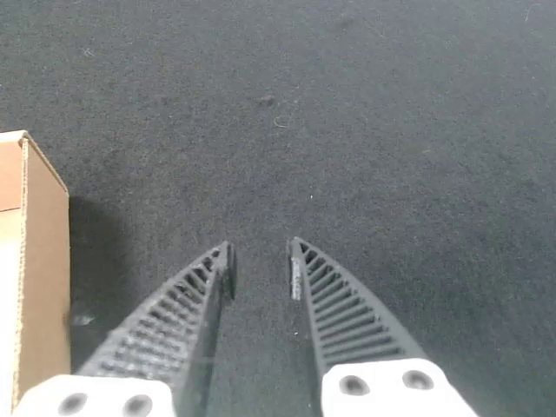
Looking through the camera, pixel [186, 90] is about 27.8 cm away.
Looking through the camera, pixel [452, 106] is about 27.5 cm away.
Looking through the camera, pixel [257, 192] is about 23.2 cm away.
Looking through the camera, pixel [200, 228] is about 21.8 cm away.
